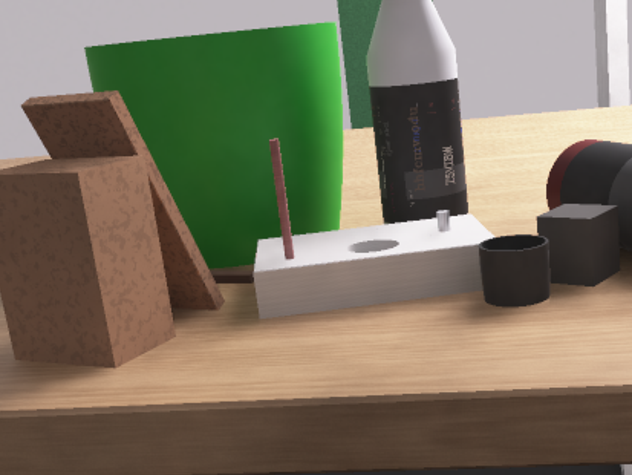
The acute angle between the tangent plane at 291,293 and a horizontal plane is 90°.
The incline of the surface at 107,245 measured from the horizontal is 90°.
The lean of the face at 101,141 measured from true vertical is 25°.
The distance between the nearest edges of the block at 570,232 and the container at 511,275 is 1.0 cm.
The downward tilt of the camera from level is 12°.
